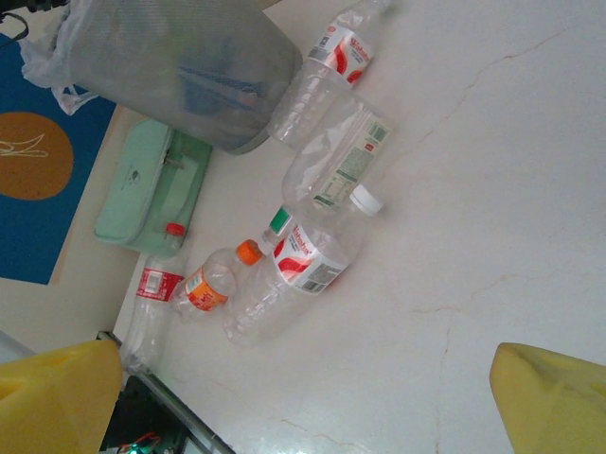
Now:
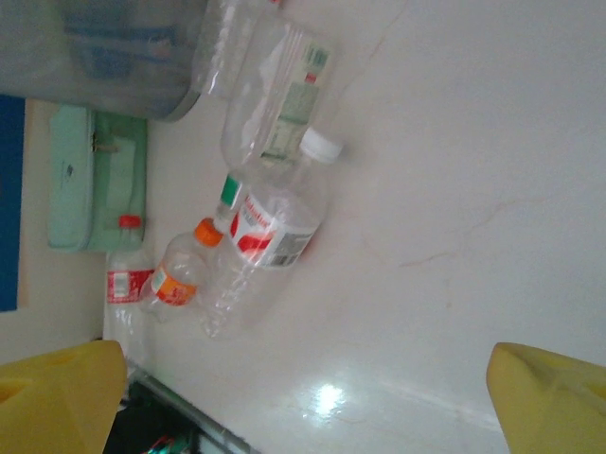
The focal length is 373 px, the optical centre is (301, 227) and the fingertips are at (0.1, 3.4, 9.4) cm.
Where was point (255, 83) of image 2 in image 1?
[324, 141]
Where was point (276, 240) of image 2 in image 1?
[313, 267]
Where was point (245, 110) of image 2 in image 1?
[311, 159]
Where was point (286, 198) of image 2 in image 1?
[329, 235]
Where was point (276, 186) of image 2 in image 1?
[321, 225]
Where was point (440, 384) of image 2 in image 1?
[427, 419]
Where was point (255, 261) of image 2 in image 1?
[290, 281]
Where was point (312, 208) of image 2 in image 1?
[346, 249]
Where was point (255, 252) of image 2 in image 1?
[292, 273]
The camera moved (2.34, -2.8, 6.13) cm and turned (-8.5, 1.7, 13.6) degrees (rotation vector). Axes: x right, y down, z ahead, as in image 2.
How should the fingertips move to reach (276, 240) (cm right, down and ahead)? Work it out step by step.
Match in image 1: (313, 267)
Lens distortion: small
Without the rotation = (313, 267) rotated by (8.5, -1.7, -13.6) degrees = (304, 209)
Parallax in y = 209 - 240 = -31 px
Pixels from centre = 209 - 227 = -18 px
Depth = (focal length · move down - pixels from centre · move ahead) / parallax = (373 · (-2.8) - (-18) · 6.13) / (-31) = (-1044.4 - (-110.34)) / (-31) = -934.06 / (-31) = 30.1 cm
Right of the camera = (x - centre x) · depth / focal length = (276 - 301) · 30.1 / 373 = -2.0 cm
Down from the camera = (y - centre y) · depth / focal length = (240 - 227) · 30.1 / 373 = 1.0 cm
Offset = (right, down, depth) - fingertips = (-2.0, 1.0, 30.1) - (0.1, 3.4, 9.4) = (-2.1, -2.4, 20.7) cm
Between the fingers? no
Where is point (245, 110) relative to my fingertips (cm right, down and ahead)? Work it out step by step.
Match in image 1: (311, 159)
Lens distortion: small
Without the rotation = (311, 159) rotated by (8.5, -1.7, -13.6) degrees = (277, 101)
Parallax in x = 277 - 245 = 32 px
Pixels from centre = 277 - 301 = -24 px
Depth = (focal length · move right - pixels from centre · move ahead) / parallax = (373 · 2.34 - (-24) · 6.13) / 32 = (872.82 - (-147.12)) / 32 = 1019.94 / 32 = 31.9 cm
Right of the camera = (x - centre x) · depth / focal length = (245 - 301) · 31.9 / 373 = -4.8 cm
Down from the camera = (y - centre y) · depth / focal length = (110 - 227) · 31.9 / 373 = -10.0 cm
Offset = (right, down, depth) - fingertips = (-4.8, -10.0, 31.9) - (0.1, 3.4, 9.4) = (-4.9, -13.4, 22.5) cm
Between the fingers? no
